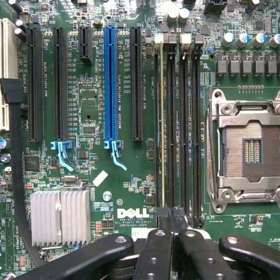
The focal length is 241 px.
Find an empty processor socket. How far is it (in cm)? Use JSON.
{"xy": [252, 150], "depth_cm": 19.8}
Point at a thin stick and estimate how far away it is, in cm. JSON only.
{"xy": [162, 122], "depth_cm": 17.8}
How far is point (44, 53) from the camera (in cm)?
19.6
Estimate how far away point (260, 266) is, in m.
0.090
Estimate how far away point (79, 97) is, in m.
0.197
